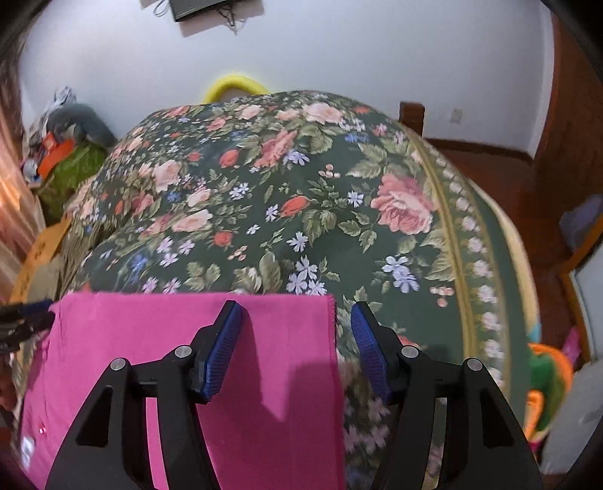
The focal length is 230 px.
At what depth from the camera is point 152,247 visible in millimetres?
175

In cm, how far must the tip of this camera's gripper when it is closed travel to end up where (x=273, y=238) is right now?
5.4

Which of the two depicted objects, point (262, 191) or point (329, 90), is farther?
point (329, 90)

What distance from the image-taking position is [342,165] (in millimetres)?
204

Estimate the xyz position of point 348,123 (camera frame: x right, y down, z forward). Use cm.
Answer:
(6.2, -14.8, 24.1)

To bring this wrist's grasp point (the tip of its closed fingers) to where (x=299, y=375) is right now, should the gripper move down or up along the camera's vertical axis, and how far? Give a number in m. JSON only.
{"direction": "down", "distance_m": 0.027}

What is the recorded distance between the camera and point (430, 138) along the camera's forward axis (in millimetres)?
1135

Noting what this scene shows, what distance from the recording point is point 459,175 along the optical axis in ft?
0.575

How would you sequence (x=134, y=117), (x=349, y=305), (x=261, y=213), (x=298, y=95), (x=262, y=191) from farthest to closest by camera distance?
1. (x=134, y=117)
2. (x=298, y=95)
3. (x=262, y=191)
4. (x=261, y=213)
5. (x=349, y=305)

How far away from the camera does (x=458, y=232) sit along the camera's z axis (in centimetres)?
14.4

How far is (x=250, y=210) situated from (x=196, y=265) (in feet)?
0.225

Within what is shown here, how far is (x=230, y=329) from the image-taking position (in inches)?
3.82

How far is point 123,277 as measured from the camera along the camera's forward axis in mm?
159

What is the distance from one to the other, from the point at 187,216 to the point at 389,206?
0.187 meters

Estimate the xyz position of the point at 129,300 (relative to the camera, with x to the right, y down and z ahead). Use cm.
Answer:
(-11.7, 3.6, 13.2)

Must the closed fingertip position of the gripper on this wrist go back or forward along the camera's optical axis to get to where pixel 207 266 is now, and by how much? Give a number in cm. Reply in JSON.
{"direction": "forward", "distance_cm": 2.4}

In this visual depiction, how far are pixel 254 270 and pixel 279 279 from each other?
16 millimetres

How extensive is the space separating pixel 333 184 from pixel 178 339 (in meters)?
0.167

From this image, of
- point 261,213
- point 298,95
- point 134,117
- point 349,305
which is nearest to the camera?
point 349,305

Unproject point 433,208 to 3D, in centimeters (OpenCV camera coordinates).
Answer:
(11.0, -3.3, 15.9)

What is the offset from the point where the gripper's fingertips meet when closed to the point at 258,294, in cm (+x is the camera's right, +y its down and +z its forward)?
(-2.3, -1.0, 1.0)

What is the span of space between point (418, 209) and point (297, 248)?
100mm

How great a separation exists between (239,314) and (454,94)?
152.3 cm

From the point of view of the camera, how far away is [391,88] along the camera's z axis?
0.928 metres

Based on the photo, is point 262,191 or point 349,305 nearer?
point 349,305

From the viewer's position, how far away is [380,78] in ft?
2.925

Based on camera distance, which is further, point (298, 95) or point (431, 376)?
point (298, 95)
